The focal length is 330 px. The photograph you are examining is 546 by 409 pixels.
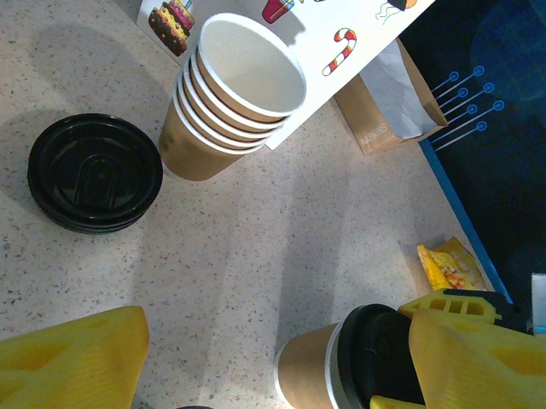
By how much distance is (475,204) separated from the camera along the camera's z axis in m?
0.65

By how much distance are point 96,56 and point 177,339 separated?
0.28 m

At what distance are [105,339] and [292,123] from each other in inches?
12.98

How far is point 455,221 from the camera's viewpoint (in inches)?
23.89

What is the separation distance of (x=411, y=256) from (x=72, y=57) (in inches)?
19.16

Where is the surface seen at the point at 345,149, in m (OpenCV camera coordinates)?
(0.110, -0.082, 0.503)

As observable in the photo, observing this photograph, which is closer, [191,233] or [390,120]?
[191,233]

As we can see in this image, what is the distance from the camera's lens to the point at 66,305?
240mm

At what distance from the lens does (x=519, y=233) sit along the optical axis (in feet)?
1.97

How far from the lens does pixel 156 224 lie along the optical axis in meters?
0.30

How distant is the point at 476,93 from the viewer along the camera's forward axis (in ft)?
2.00

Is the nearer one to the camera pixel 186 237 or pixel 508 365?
pixel 508 365

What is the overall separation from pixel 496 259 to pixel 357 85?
44.2 centimetres

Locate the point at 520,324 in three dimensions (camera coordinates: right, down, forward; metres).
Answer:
(0.156, 0.076, 0.206)

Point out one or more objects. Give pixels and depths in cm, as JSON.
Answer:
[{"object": "gripped cup", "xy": [328, 371], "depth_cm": 23.0}]

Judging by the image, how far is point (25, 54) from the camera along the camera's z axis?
0.29 m

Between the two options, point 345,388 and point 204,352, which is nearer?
point 345,388

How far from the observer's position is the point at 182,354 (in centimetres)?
27.1
